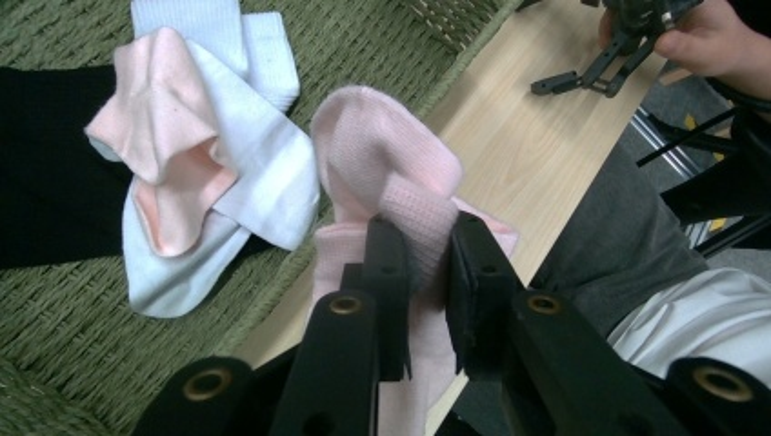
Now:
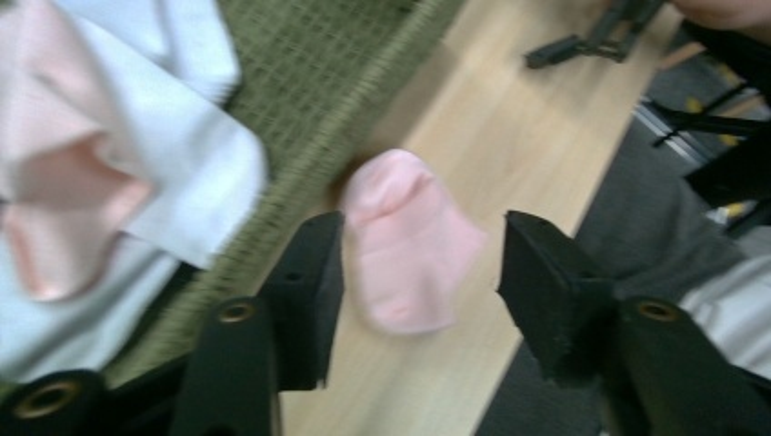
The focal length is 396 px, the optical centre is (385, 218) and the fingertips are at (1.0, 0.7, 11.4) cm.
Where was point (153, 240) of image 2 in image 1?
[234, 217]
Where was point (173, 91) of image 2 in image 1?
[253, 101]
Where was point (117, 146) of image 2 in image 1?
[219, 145]
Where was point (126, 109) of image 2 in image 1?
[220, 115]
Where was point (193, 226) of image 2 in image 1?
[263, 208]
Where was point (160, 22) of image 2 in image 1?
[243, 43]
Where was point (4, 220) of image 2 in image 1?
[132, 192]
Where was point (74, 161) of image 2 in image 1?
[188, 155]
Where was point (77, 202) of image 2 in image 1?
[188, 186]
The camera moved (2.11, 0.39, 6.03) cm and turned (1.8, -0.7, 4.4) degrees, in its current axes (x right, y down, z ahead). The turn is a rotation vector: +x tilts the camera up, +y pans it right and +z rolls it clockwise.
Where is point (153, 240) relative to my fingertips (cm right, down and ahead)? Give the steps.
Match in image 1: (234, 217)
Lens distortion: small
With the camera's turn undone = (234, 217) rotated by (-1.8, 0.7, -4.4) degrees = (240, 241)
Shift in x = 240 - 153 = 87 px
Pixels from centre = 240 - 385 = -145 px
Depth = (focal length * move right - pixels from centre * move ahead) / shift = (396 * 2.11 - (-145) * 6.03) / 87 = (835.56 - (-874.35)) / 87 = 1709.91 / 87 = 19.7 cm
Right of the camera ~ -11.7 cm
Down from the camera ~ 1.1 cm
Offset = (right, down, depth) - fingertips = (-11.7, 1.1, 19.7) - (1.0, 0.7, 11.4) = (-12.7, 0.4, 8.3) cm
If I closed now, would that point be between the fingertips? no
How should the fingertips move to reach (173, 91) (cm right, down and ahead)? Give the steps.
Match in image 1: (253, 101)
Lens distortion: small
With the camera's turn undone = (253, 101) rotated by (-1.8, 0.7, -4.4) degrees = (251, 125)
Shift in x = 251 - 173 = 78 px
Pixels from centre = 251 - 385 = -134 px
Depth = (focal length * move right - pixels from centre * move ahead) / shift = (396 * 2.11 - (-134) * 6.03) / 78 = (835.56 - (-808.02)) / 78 = 1643.58 / 78 = 21.1 cm
Right of the camera ~ -11.5 cm
Down from the camera ~ -6.8 cm
Offset = (right, down, depth) - fingertips = (-11.5, -6.8, 21.1) - (1.0, 0.7, 11.4) = (-12.5, -7.5, 9.7) cm
If I closed now, would that point be between the fingertips? no
